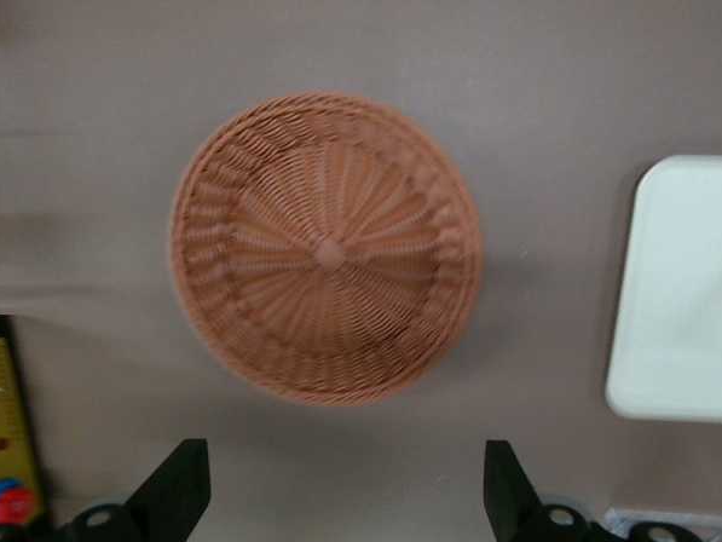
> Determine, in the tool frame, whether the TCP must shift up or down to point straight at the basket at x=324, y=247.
up
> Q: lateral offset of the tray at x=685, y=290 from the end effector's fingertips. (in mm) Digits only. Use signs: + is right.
317
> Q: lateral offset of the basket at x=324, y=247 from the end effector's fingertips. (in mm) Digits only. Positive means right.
-48
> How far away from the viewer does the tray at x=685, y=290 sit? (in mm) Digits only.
472
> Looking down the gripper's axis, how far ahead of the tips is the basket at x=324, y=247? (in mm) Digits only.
325
